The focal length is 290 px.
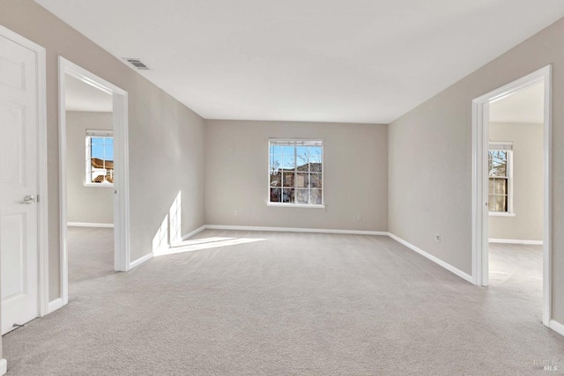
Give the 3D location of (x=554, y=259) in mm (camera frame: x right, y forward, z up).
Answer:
(2228, 2355, -583)

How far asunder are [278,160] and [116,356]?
212 inches

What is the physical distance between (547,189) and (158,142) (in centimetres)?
470

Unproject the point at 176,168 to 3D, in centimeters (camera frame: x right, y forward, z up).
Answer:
(-191, 523, 35)

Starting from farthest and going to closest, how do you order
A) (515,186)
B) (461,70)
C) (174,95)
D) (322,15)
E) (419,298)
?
(515,186) → (174,95) → (461,70) → (419,298) → (322,15)

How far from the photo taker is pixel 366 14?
2365 millimetres

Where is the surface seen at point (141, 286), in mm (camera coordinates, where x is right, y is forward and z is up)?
(-1528, 3135, -1073)

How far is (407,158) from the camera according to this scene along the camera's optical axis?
552 cm

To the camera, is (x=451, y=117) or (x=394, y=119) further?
(x=394, y=119)

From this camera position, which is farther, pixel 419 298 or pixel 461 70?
pixel 461 70

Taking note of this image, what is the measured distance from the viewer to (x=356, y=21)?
2.47 meters

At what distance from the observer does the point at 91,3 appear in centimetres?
231

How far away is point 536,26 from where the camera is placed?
2.46 m

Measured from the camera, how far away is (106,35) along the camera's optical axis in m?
2.84

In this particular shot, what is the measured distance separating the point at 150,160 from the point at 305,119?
347 centimetres

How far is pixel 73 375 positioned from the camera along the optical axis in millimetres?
1702

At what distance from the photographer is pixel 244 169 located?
6.82 meters

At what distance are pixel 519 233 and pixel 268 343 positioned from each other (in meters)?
6.39

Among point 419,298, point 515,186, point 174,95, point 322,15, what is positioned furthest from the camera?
point 515,186

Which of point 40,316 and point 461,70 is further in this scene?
point 461,70

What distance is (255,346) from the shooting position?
2.02 metres

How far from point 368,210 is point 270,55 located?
4.58 metres

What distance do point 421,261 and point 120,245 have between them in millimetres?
4228
